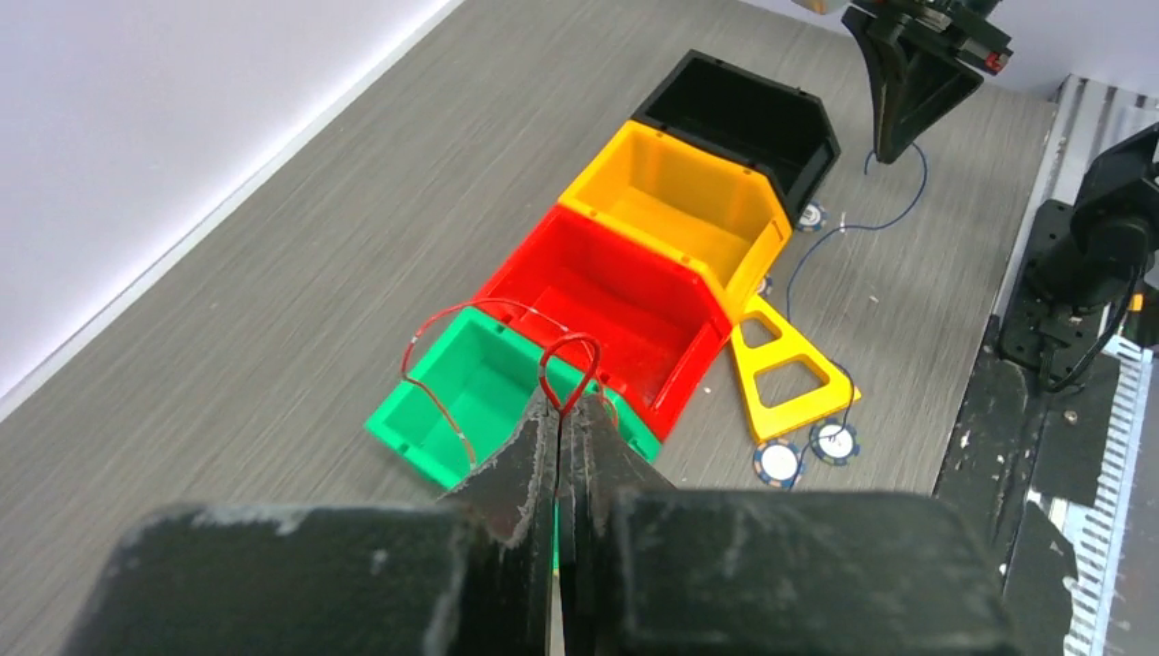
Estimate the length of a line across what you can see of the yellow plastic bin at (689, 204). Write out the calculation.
Actual size ~ 18.3 cm
Opposite edges: (603, 149), (771, 264)
Size in the image = sqrt((771 - 603)**2 + (264 - 149)**2) = 204 px
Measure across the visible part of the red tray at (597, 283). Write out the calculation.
Actual size ~ 18.1 cm
Opposite edges: (523, 243), (703, 374)
Size in the image = sqrt((703 - 523)**2 + (374 - 243)**2) = 223 px
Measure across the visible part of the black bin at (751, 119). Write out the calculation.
Actual size ~ 18.4 cm
Opposite edges: (670, 74), (828, 173)
Size in the image = sqrt((828 - 670)**2 + (173 - 74)**2) = 186 px
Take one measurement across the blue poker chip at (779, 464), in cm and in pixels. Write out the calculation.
Actual size ~ 3.9 cm
Opposite edges: (753, 464), (802, 464)
Size in the image = 802 - 753 = 49 px
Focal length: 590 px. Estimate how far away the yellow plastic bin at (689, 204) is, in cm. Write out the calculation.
Depth = focal length * actual size / size in the image = 590 * 18.3 / 204 = 52.9 cm
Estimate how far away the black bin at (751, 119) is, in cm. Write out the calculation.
Depth = focal length * actual size / size in the image = 590 * 18.4 / 186 = 58.4 cm
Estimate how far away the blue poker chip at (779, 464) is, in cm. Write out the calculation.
Depth = focal length * actual size / size in the image = 590 * 3.9 / 49 = 47.0 cm
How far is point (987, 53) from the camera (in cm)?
38.2
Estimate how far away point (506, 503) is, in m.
0.077
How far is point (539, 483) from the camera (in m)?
0.086
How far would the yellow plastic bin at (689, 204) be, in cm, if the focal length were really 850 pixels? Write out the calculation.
Depth = focal length * actual size / size in the image = 850 * 18.3 / 204 = 76.2 cm
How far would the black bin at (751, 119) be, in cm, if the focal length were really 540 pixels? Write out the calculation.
Depth = focal length * actual size / size in the image = 540 * 18.4 / 186 = 53.4 cm
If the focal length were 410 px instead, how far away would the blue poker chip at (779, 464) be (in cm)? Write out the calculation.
Depth = focal length * actual size / size in the image = 410 * 3.9 / 49 = 32.6 cm
